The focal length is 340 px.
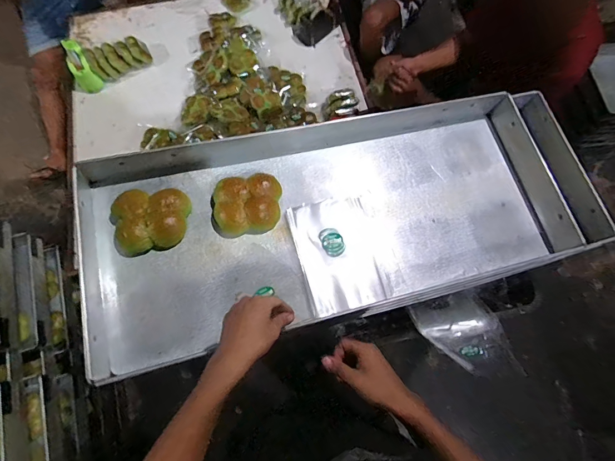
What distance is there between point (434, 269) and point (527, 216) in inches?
9.38

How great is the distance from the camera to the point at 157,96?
4.644ft

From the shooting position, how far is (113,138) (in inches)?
55.04

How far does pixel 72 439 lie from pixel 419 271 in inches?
45.22

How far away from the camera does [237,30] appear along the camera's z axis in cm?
149.4

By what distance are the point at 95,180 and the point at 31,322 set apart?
0.68 metres

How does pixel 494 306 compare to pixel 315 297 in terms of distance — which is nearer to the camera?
pixel 315 297

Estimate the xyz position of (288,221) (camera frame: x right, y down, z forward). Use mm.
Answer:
(-34, -17, 620)

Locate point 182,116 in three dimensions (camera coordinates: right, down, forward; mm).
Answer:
(-477, -434, 1314)

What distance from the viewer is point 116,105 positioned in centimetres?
143.3

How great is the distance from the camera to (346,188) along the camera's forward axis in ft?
2.17

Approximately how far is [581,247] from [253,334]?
61.5cm

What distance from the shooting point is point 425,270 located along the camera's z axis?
633 mm

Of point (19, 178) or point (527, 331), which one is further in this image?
point (19, 178)

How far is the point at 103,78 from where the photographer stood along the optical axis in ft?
4.66

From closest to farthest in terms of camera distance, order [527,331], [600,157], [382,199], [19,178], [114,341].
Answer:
[114,341] < [382,199] < [527,331] < [600,157] < [19,178]

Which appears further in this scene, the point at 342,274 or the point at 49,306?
the point at 49,306

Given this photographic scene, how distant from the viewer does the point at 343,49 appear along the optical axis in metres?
1.57

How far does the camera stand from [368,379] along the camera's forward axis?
1.438ft

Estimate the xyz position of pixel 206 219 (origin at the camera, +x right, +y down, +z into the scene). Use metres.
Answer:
(-0.182, -0.020, 0.616)

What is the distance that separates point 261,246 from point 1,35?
2.52 meters

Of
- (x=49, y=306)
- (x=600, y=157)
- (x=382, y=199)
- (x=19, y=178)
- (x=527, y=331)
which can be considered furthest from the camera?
(x=19, y=178)

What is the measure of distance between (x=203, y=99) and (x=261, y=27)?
0.58 m
